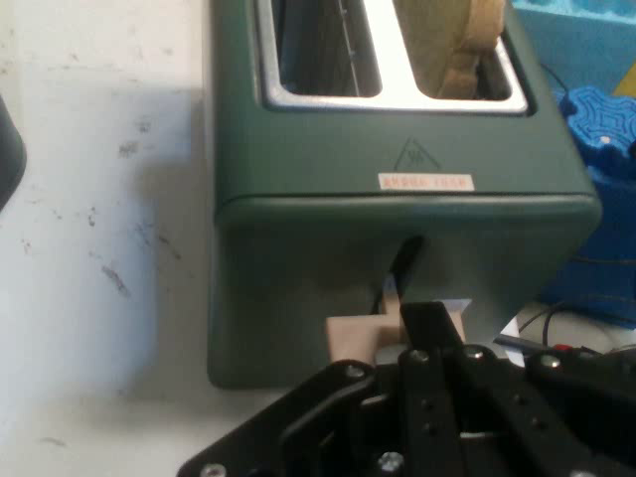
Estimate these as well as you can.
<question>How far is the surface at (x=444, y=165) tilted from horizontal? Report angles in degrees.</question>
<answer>2 deg</answer>
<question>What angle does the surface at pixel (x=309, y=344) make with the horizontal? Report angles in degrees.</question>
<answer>90 deg</answer>
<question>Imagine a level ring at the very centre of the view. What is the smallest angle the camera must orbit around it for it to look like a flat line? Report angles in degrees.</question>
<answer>55 deg</answer>
